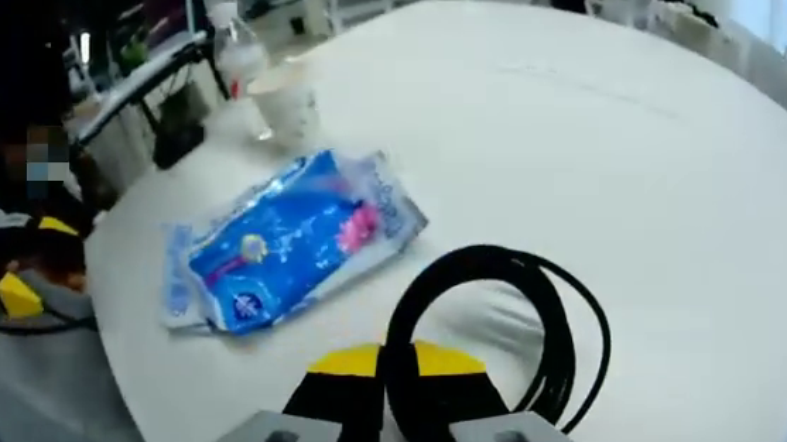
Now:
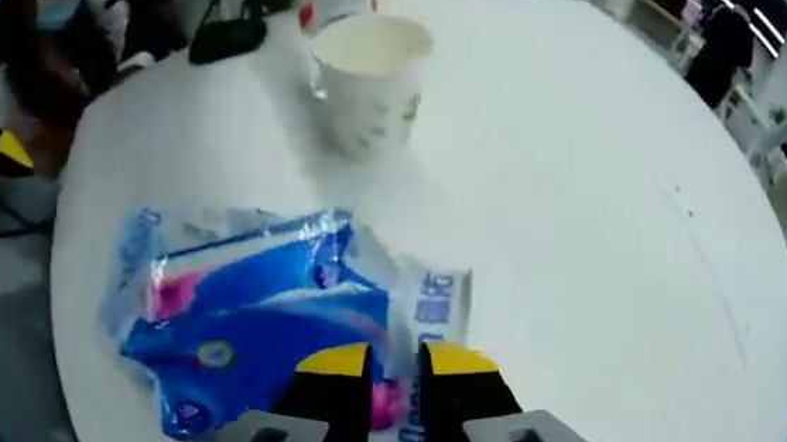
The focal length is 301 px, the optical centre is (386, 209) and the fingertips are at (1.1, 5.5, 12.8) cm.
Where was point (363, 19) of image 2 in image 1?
[267, 73]
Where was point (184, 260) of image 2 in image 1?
[215, 232]
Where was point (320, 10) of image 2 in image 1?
[241, 79]
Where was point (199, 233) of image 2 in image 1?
[219, 221]
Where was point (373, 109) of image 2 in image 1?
[294, 107]
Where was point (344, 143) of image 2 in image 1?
[287, 144]
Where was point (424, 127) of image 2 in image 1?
[330, 119]
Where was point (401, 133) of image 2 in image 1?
[315, 118]
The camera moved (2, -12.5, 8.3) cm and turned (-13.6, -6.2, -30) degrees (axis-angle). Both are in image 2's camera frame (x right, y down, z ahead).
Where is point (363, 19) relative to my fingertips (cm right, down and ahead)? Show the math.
Same point in image 1: (267, 73)
Lens distortion: too large to triangulate
Depth by eye ≈ 15.7 cm
Right of the camera ≈ -1.4 cm
Down from the camera ≈ -11.6 cm
Offset = (right, down, depth) - fingertips = (-1.4, -11.6, 15.7) - (1.1, 5.5, 12.8) = (-2.5, -17.1, 2.9) cm
Between the fingers? no
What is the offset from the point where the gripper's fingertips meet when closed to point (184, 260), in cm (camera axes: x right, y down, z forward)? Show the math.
Same point in image 1: (215, 232)
Lens distortion: too large to triangulate
Depth by eye ≈ 13.7 cm
Right of the camera ≈ -11.2 cm
Down from the camera ≈ 2.9 cm
Offset = (right, down, depth) - fingertips = (-11.2, 2.9, 13.7) - (1.1, 5.5, 12.8) = (-12.3, -2.6, 0.9) cm
Between the fingers? no
